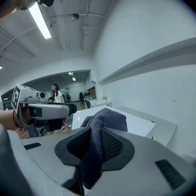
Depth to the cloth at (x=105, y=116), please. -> 114 mm
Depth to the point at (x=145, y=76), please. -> 657 mm
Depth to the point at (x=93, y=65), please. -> 2390 mm
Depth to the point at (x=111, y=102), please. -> 1800 mm
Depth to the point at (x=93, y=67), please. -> 2401 mm
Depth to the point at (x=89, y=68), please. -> 2358 mm
